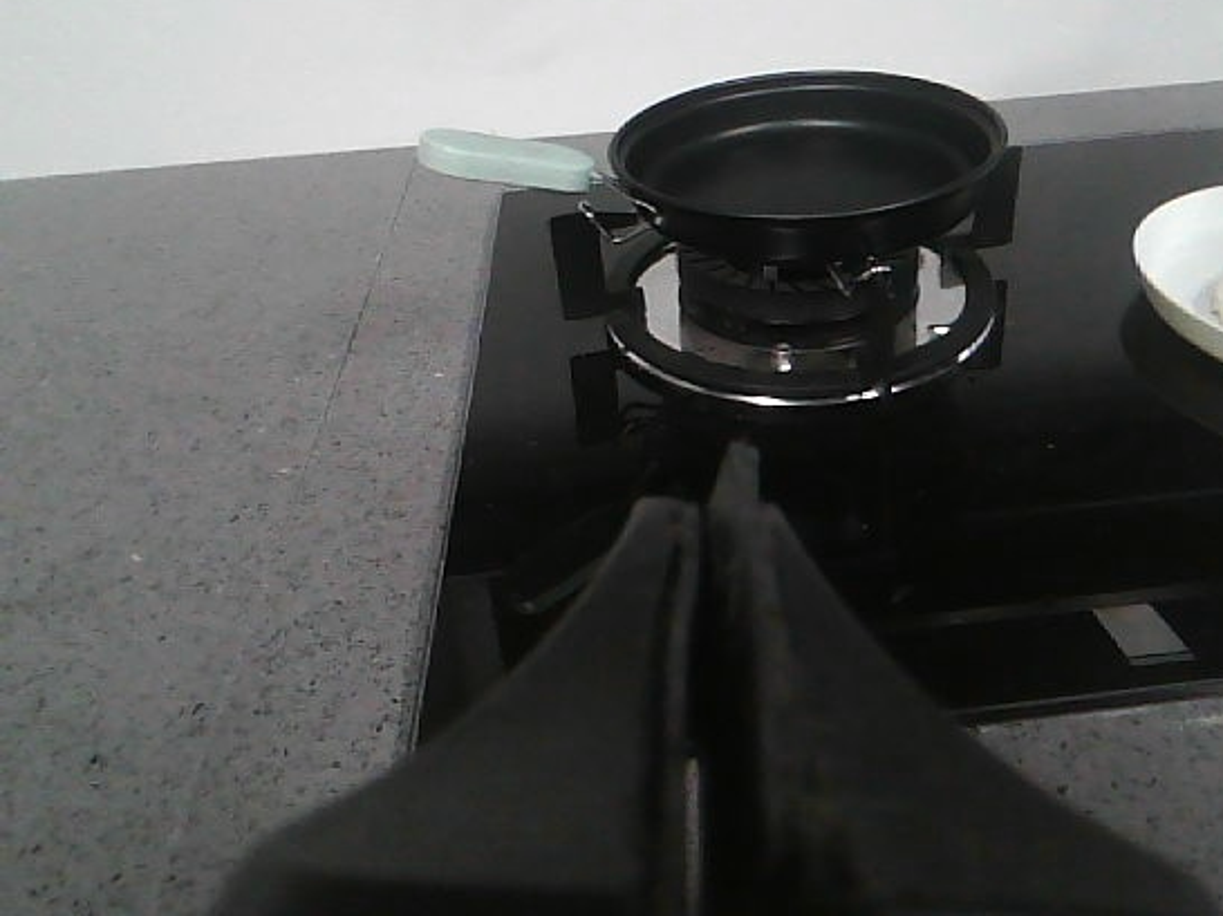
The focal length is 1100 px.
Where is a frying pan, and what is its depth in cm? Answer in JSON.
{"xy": [789, 166], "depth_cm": 51.5}
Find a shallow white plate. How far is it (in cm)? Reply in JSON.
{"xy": [1192, 238], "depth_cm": 52.5}
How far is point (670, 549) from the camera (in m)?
0.107
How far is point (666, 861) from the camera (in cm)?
6.7
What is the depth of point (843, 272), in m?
0.416
